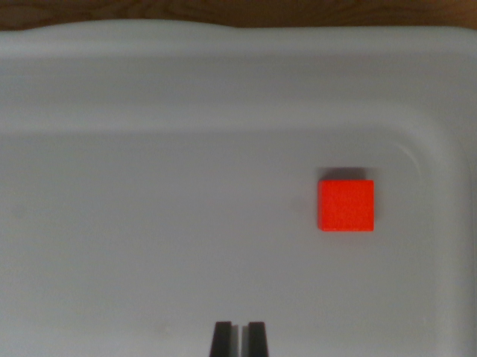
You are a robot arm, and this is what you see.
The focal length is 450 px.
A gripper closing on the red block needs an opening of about 47 millimetres.
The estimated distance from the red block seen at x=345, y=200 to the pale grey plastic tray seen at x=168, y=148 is 164 millimetres.
